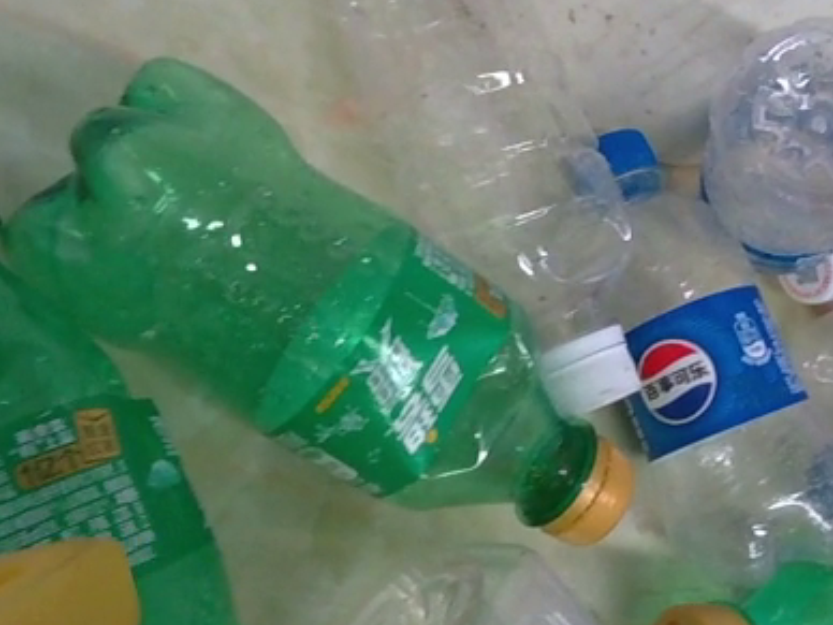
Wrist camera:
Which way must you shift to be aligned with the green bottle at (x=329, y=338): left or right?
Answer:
left
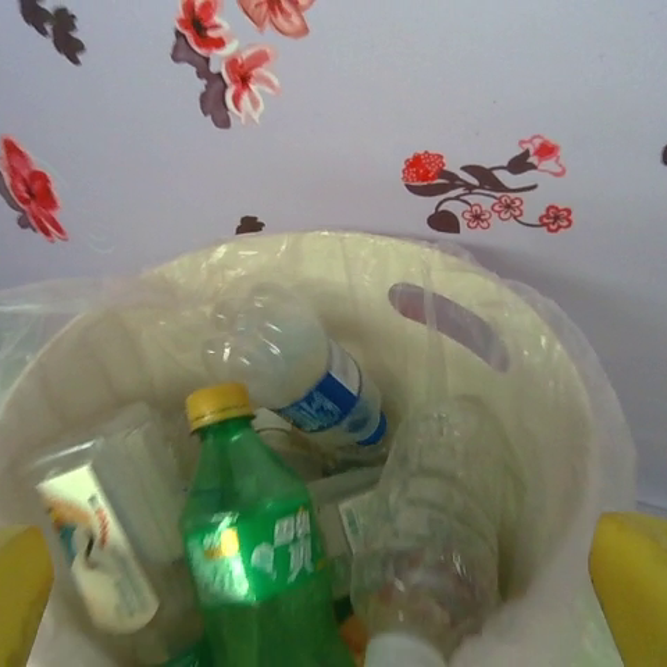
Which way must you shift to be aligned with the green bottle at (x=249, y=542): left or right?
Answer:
left
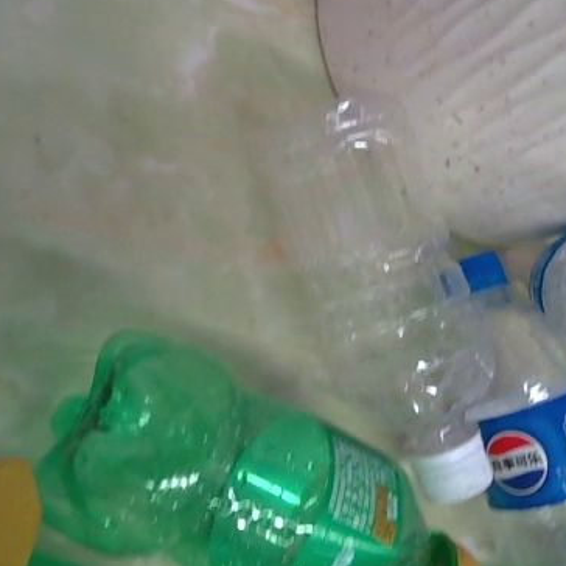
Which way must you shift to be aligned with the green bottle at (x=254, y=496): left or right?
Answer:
left
